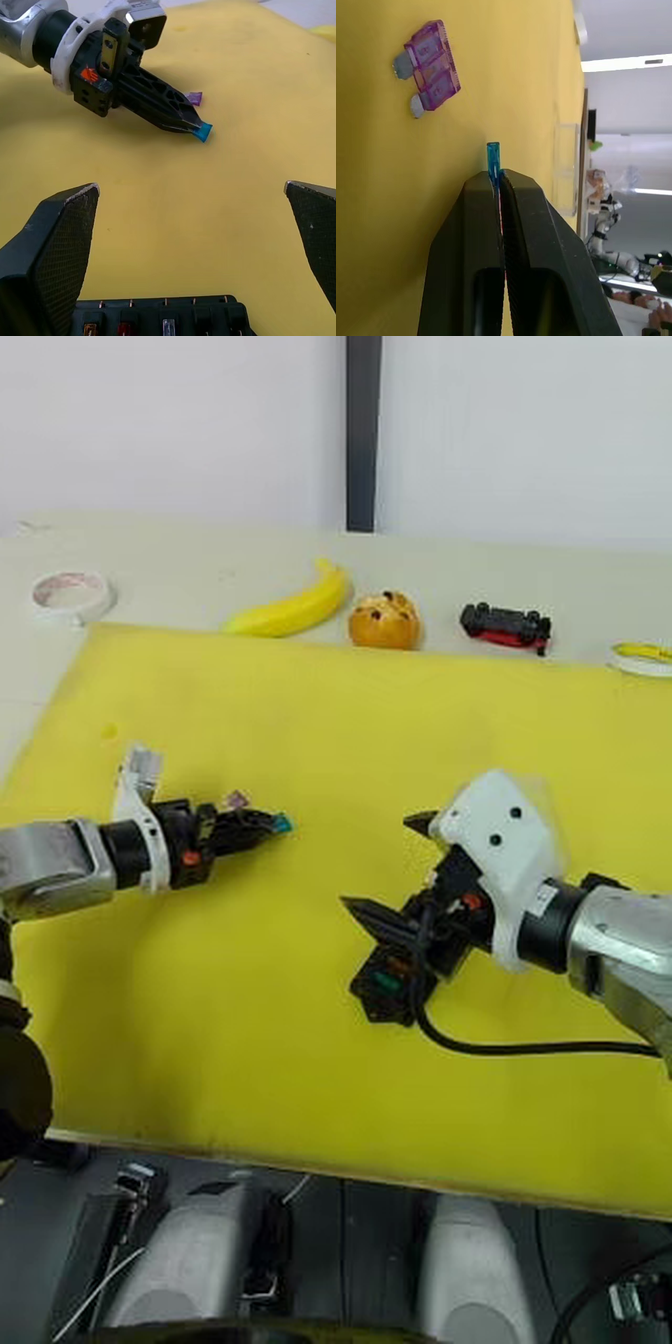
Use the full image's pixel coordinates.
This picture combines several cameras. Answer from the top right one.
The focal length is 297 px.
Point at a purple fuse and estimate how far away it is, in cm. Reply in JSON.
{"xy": [429, 67], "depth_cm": 7.7}
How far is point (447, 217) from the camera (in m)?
0.076
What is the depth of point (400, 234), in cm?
7.3
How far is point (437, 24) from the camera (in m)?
0.077
